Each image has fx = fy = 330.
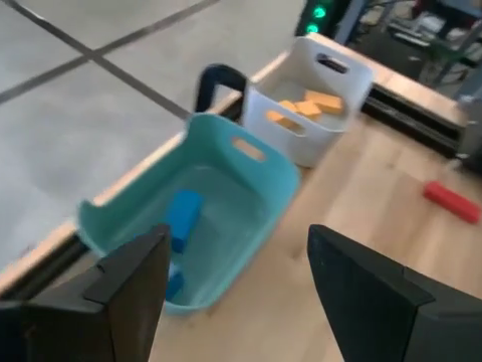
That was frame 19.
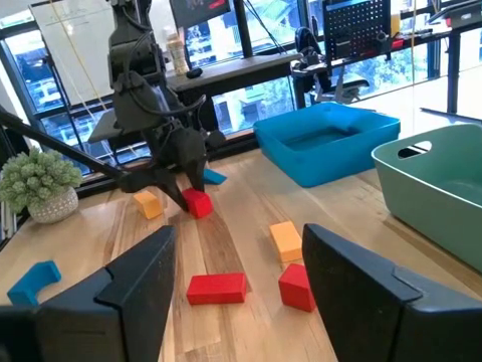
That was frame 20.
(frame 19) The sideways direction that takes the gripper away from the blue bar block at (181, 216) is right.
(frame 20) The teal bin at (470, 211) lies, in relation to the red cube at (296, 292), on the right side of it in the image.
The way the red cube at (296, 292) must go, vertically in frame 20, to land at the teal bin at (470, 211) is up.
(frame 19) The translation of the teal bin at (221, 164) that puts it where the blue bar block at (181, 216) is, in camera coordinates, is 4 cm to the left, 6 cm down and 7 cm back.
